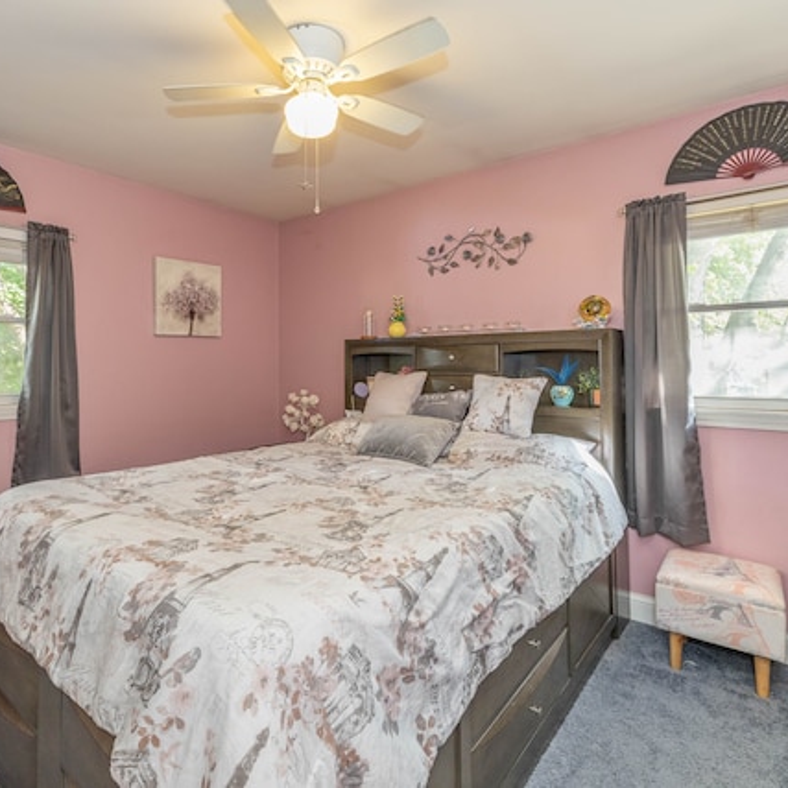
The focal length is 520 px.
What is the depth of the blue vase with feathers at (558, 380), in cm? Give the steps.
Edge pixels: (564, 355), (564, 408)
True span ≈ 30.4 cm
Span in pixels = 408 − 355 = 53 px
Distance from the camera = focal length × true span / span in pixels = 520 × 30.4 / 53 = 298.3 cm
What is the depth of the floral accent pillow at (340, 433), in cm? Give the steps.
Edge pixels: (307, 441), (362, 418)
True span ≈ 36.2 cm
Span in pixels = √((362 − 307)² + (441 − 418)²) = 60 px
Distance from the camera = focal length × true span / span in pixels = 520 × 36.2 / 60 = 313.7 cm
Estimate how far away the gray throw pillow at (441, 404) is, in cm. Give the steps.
Edge pixels: (415, 400), (468, 409)
True span ≈ 31.1 cm
Span in pixels = √((468 − 415)² + (409 − 400)²) = 54 px
Distance from the camera = focal length × true span / span in pixels = 520 × 31.1 / 54 = 299.5 cm
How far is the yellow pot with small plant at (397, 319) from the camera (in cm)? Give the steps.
Edge pixels: (397, 295), (397, 337)
True span ≈ 30.1 cm
Span in pixels = 337 − 295 = 42 px
Distance from the camera = focal length × true span / span in pixels = 520 × 30.1 / 42 = 372.7 cm
